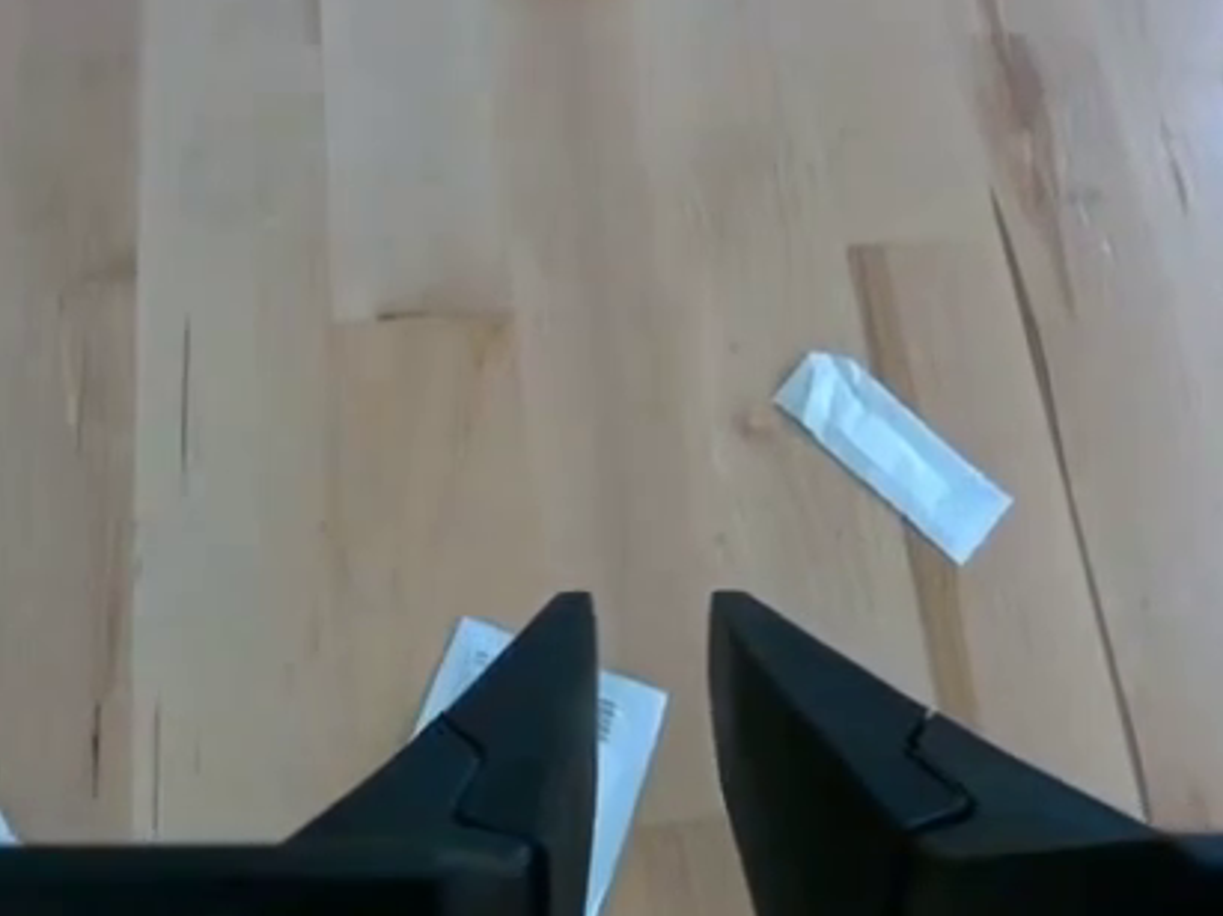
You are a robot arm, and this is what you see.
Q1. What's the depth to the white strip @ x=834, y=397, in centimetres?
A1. 23.9 cm.

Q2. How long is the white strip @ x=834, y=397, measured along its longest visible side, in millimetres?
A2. 60 mm.

